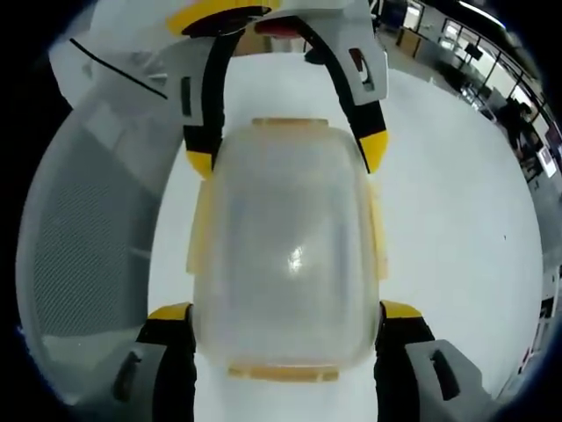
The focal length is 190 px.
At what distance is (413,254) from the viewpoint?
16.5 centimetres

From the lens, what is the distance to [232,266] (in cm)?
14.1

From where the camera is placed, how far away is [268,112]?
0.789 ft

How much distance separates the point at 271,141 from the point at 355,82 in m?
0.109

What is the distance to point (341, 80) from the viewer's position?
0.254ft

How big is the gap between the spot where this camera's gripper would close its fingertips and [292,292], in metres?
0.008

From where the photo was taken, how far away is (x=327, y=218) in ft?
0.505

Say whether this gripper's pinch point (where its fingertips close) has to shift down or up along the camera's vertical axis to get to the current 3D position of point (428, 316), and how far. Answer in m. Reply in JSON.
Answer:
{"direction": "down", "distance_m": 0.057}

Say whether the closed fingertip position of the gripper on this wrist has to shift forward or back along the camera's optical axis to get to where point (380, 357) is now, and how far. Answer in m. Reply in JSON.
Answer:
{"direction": "back", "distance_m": 0.068}

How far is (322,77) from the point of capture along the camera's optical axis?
0.283m

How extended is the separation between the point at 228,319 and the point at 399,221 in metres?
0.195

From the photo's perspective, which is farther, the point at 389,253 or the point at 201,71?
the point at 389,253

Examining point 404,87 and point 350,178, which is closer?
point 350,178

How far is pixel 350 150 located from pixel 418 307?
181 mm

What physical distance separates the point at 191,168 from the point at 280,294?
182 millimetres

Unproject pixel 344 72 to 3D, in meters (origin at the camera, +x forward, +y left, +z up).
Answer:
(0.069, -0.030, 0.072)

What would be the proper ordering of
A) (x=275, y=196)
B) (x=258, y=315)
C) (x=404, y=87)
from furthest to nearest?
(x=404, y=87) → (x=275, y=196) → (x=258, y=315)

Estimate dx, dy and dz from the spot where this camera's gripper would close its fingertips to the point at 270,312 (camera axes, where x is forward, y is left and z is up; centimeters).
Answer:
(0.1, 2.1, -1.8)

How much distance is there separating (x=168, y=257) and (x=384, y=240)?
23.0cm

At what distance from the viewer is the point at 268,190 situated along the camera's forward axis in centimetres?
16.2

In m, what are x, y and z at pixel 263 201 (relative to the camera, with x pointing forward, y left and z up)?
(0.159, 0.017, 0.013)

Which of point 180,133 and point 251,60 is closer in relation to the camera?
point 180,133

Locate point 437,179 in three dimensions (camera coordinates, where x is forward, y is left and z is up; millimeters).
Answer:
(199, -224, 54)

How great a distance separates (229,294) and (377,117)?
16.2 centimetres

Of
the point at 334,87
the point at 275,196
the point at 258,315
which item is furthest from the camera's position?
the point at 334,87

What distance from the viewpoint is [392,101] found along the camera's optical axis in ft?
0.859

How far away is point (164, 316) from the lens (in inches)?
2.84
